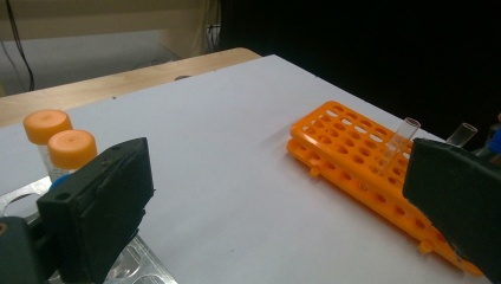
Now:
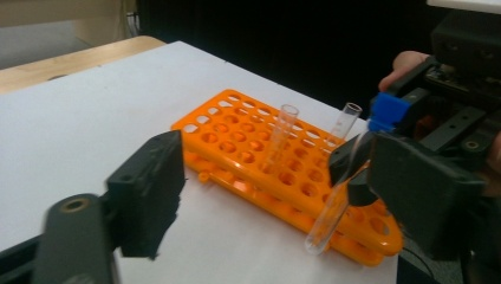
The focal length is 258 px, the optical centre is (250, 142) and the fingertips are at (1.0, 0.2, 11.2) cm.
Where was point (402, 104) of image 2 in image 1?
out of view
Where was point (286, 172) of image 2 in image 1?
[393, 176]
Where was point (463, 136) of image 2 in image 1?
out of view
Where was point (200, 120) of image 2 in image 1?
[314, 123]
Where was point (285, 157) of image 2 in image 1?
[391, 165]
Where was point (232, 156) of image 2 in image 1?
[345, 157]
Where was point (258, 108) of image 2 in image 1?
[359, 120]
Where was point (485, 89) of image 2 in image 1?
out of view
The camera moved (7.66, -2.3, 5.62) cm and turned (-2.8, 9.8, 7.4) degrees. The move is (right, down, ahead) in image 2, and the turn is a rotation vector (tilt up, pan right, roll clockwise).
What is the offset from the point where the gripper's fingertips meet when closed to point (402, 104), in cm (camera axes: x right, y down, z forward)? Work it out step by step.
Same point in image 1: out of view, so can't triangulate
Depth by eye: about 12.3 cm
Right of the camera = (x - centre x) * depth / focal length = (402 - 250) * 12.3 / 258 = 7.2 cm
Down from the camera = (y - centre y) * depth / focal length = (104 - 142) * 12.3 / 258 = -1.8 cm
Offset = (right, down, depth) - fingertips = (7.2, -1.8, 12.3) - (1.0, 0.2, 11.2) = (6.2, -2.0, 1.1) cm
Between the fingers? no
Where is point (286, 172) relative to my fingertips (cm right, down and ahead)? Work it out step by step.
Same point in image 1: (393, 176)
Lens distortion: small
Corrected for the turn = (393, 176) rotated by (2.8, -9.8, -7.4) degrees = (342, 147)
Parallax in x = 342 - 286 = 56 px
Pixels from centre = 342 - 250 = 92 px
Depth = (focal length * move right - pixels from centre * move ahead) / parallax = (258 * 7.66 - 92 * 5.62) / 56 = (1976.28 - 517.04) / 56 = 1459.24 / 56 = 26.1 cm
Right of the camera = (x - centre x) * depth / focal length = (286 - 250) * 26.1 / 258 = 3.6 cm
Down from the camera = (y - centre y) * depth / focal length = (172 - 142) * 26.1 / 258 = 3.0 cm
Offset = (right, down, depth) - fingertips = (3.6, 3.0, 26.1) - (1.0, 0.2, 11.2) = (2.6, 2.8, 14.9) cm
Between the fingers? no
